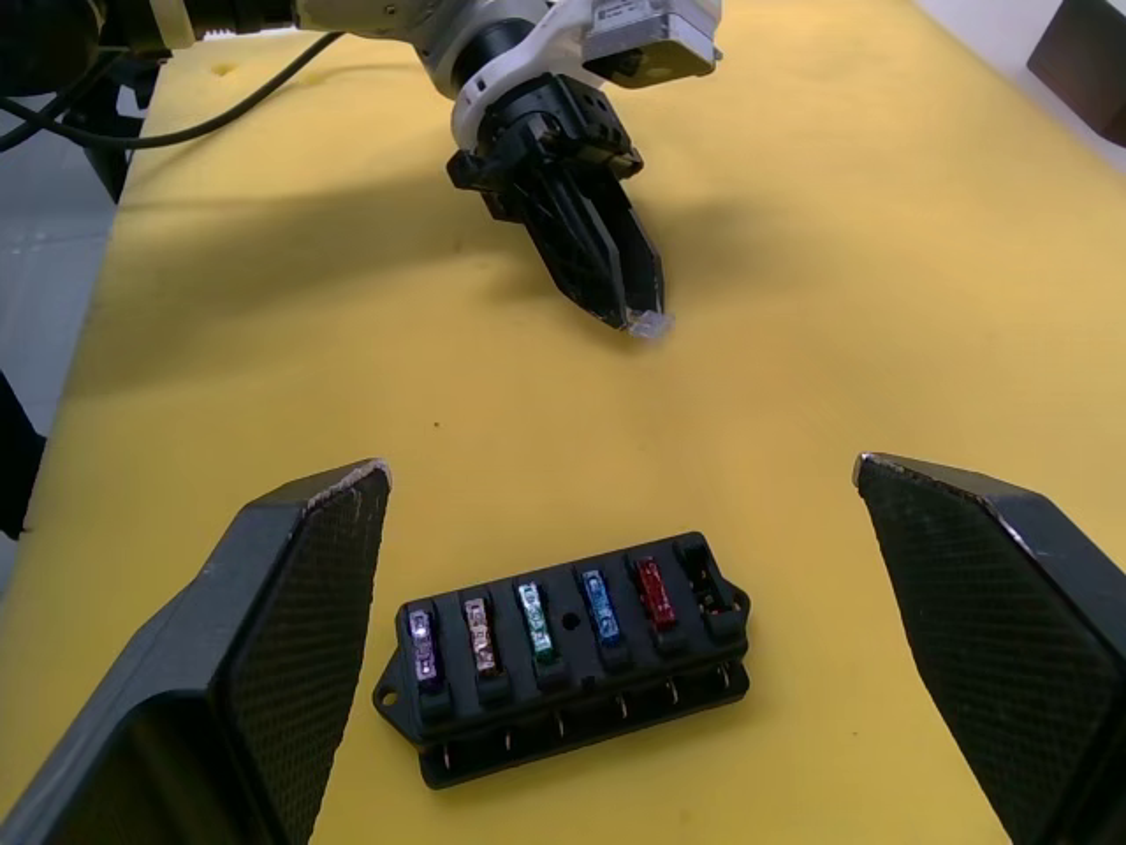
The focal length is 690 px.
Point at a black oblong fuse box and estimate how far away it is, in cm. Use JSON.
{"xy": [549, 661], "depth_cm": 18.5}
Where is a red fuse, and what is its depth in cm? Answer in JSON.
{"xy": [655, 597], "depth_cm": 19.4}
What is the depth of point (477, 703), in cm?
18.2
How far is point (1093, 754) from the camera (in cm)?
6.0
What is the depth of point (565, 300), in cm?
30.3
